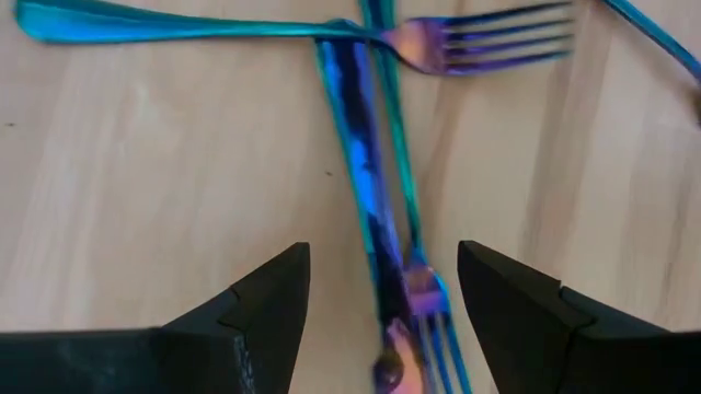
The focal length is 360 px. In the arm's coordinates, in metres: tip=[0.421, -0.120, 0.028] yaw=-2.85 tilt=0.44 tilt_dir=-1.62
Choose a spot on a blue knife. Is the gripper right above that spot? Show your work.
Blue knife: at (363, 208)
Going straight down, the gripper lands at: (368, 254)
Error right in the image ≈ -0.002 m
Error up in the image ≈ 0.018 m
Image right, in the arm's axes = (cos(yaw), sin(yaw)) = (cos(-2.85), sin(-2.85)) = (-0.958, -0.287)
Image up, in the arm's axes = (-sin(yaw), cos(yaw)) = (0.287, -0.958)
Move = error right * image right + error up * image up = -0.002 * (-0.958, -0.287) + 0.018 * (0.287, -0.958) = (0.007, -0.017) m
Goal = tip + move = (0.421, -0.120) + (0.007, -0.017) = (0.428, -0.137) m
Length of the move = sqrt(0.007^2 + (-0.017)^2) = 0.018 m
Lined up (within 0.02 m)? 0.018 < 0.02, so yes
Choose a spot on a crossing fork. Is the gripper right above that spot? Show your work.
Crossing fork: at (418, 45)
Going straight down, the gripper lands at: (368, 254)
Error right in the image ≈ 0.021 m
Error up in the image ≈ 0.085 m
Image right, in the arm's axes = (cos(yaw), sin(yaw)) = (cos(-2.85), sin(-2.85)) = (-0.958, -0.287)
Image up, in the arm's axes = (-sin(yaw), cos(yaw)) = (0.287, -0.958)
Move = error right * image right + error up * image up = 0.021 * (-0.958, -0.287) + 0.085 * (0.287, -0.958) = (0.004, -0.087) m
Goal = tip + move = (0.421, -0.120) + (0.004, -0.087) = (0.425, -0.207) m
Length of the move = sqrt(0.004^2 + (-0.087)^2) = 0.087 m
Lined up (within 0.02 m)? 0.087 >= 0.02, so no
